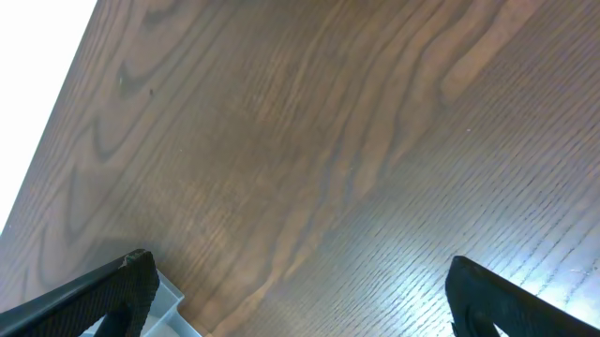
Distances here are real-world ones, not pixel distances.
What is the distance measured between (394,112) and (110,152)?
320mm

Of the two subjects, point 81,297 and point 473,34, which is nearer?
point 81,297

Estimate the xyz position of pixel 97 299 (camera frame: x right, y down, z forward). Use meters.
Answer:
(-0.048, 0.032, 0.073)

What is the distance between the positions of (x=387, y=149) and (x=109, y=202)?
0.333 metres

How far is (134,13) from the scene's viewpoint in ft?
1.030

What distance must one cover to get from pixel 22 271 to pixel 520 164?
2.100ft

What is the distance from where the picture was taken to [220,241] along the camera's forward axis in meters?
0.328

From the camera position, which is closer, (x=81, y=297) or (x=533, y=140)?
(x=81, y=297)

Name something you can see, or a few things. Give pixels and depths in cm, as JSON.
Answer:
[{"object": "container", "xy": [173, 314], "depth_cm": 35.8}]

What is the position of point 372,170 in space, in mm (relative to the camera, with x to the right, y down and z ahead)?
(66, 3, 265)

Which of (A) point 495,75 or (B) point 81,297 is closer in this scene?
(B) point 81,297

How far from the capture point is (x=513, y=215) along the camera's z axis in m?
0.237

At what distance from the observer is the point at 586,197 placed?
22.0 cm

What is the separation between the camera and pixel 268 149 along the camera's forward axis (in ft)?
0.959

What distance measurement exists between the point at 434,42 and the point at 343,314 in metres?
0.256

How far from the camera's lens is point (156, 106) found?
32.5 cm

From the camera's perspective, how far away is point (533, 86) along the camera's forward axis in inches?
8.62

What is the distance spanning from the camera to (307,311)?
30.9 centimetres
